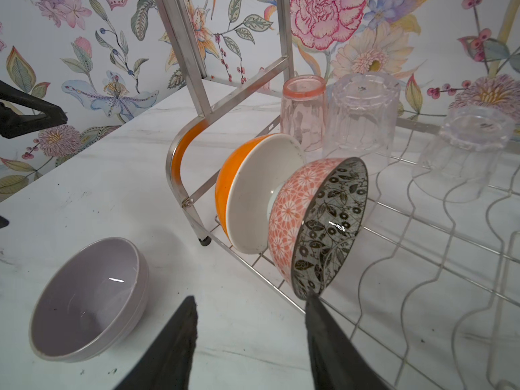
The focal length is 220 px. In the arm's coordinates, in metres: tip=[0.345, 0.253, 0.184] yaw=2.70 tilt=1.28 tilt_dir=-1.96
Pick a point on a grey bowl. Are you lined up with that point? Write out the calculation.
Grey bowl: at (89, 298)
Where the gripper would land, going straight down: (278, 374)
Offset right in the picture ≈ -0.223 m
Offset up in the picture ≈ 0.074 m
Picture right, in the arm's axes = (cos(yaw), sin(yaw)) = (cos(2.70), sin(2.70)) = (-0.904, 0.427)
Picture up, in the arm's axes = (-sin(yaw), cos(yaw)) = (-0.427, -0.904)
Move = offset right × picture right + offset up × picture up = -0.223 × (-0.904, 0.427) + 0.074 × (-0.427, -0.904) = (0.170, -0.162) m
New position = tip + move = (0.345, 0.253) + (0.170, -0.162) = (0.515, 0.091) m
Length of the move = √(0.170² + (-0.162)²) = 0.235 m
Lined up (within 0.02 m)? 0.235 ≥ 0.02, so no
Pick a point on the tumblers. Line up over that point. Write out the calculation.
Tumblers: at (360, 116)
Where the gripper would land, going straight down: (278, 374)
Offset right in the picture ≈ 0.118 m
Offset up in the picture ≈ 0.181 m
Picture right, in the arm's axes = (cos(yaw), sin(yaw)) = (cos(2.70), sin(2.70)) = (-0.904, 0.427)
Picture up, in the arm's axes = (-sin(yaw), cos(yaw)) = (-0.427, -0.904)
Move = offset right × picture right + offset up × picture up = 0.118 × (-0.904, 0.427) + 0.181 × (-0.427, -0.904) = (-0.184, -0.113) m
New position = tip + move = (0.345, 0.253) + (-0.184, -0.113) = (0.161, 0.140) m
Length of the move = √((-0.184)² + (-0.113)²) = 0.216 m
Already lined up (within 0.02 m)? 0.216 ≥ 0.02, so no
